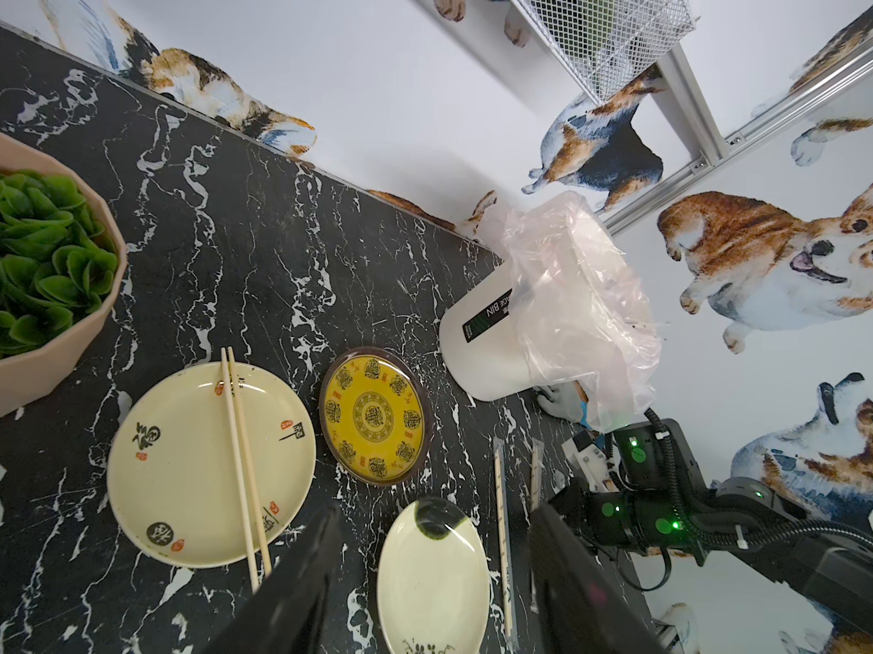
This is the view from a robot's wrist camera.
- Compared with the jaws, is the plant pot at (3, 385) on the left or the right?
- left
- Does the TCP fall short of the plant pot at (3, 385) after 4 centimeters along its heading?
- yes
